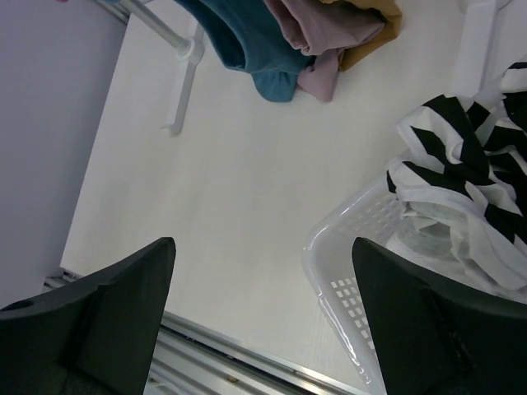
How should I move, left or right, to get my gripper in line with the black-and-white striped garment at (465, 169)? right
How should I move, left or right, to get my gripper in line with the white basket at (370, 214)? right
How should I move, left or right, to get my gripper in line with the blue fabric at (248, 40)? left
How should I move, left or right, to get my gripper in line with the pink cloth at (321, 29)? right
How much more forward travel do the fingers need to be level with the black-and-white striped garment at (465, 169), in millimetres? 80
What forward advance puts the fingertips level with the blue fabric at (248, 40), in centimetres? 27.5
